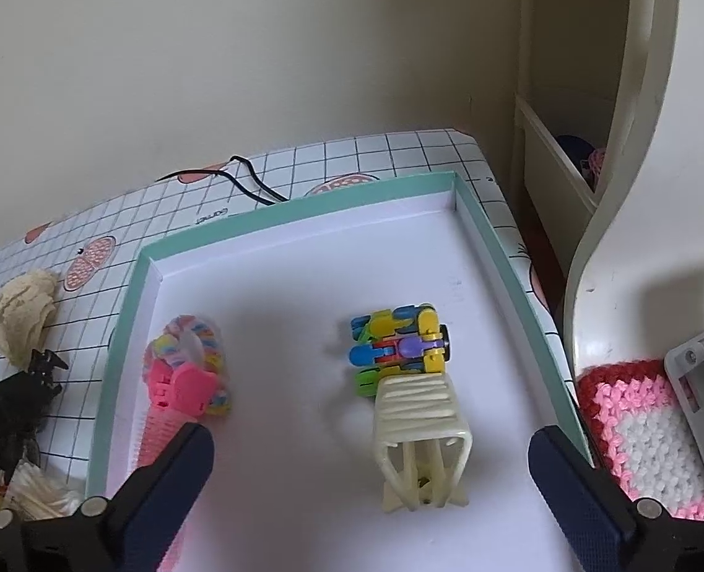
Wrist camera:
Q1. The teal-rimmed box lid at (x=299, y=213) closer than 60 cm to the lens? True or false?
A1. true

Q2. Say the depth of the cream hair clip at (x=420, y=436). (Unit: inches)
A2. 4.3 in

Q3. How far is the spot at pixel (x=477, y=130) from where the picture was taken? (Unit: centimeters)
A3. 41.0 cm

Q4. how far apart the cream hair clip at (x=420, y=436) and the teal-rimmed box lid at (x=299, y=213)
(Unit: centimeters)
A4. 17.9 cm

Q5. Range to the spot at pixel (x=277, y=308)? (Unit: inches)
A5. 8.8 in

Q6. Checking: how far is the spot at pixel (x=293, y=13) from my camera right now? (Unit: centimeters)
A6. 31.2 cm

